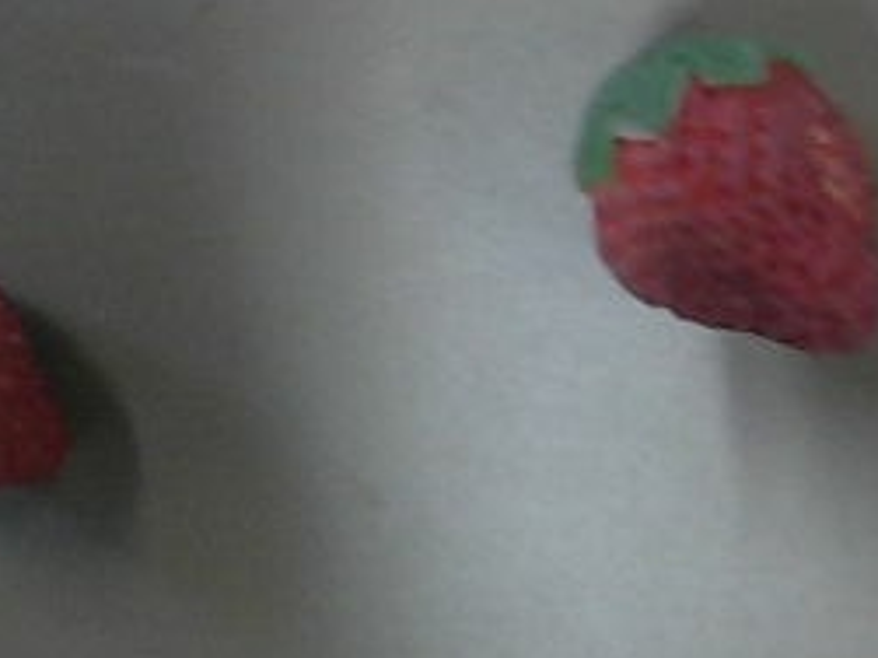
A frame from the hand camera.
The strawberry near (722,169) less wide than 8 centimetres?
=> Yes
